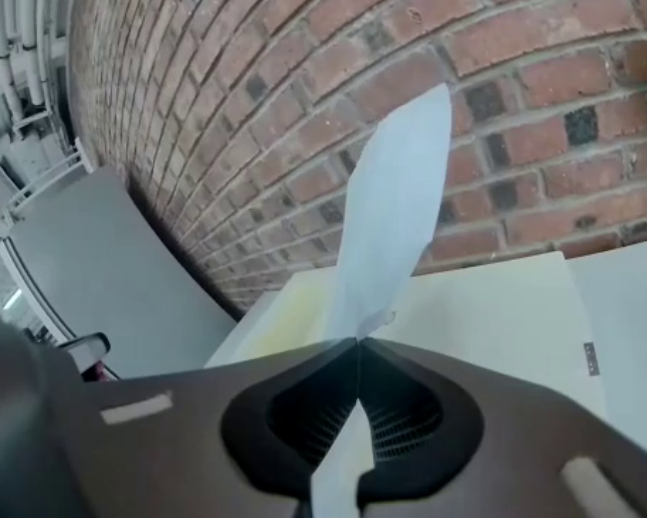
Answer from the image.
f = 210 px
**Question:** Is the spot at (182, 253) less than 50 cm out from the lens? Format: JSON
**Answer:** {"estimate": false}

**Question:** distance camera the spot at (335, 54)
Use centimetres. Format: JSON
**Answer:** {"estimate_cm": 19.4}

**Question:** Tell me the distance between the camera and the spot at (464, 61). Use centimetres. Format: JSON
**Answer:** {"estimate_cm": 13.6}

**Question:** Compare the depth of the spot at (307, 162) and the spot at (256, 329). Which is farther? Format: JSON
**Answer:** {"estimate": "spot at (256, 329)"}

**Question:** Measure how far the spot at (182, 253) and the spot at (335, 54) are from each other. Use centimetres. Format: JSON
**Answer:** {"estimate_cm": 109.0}

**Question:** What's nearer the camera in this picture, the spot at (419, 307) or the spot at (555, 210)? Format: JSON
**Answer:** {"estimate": "spot at (555, 210)"}

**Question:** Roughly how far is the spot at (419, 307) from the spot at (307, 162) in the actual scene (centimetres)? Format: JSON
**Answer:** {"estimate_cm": 29.0}

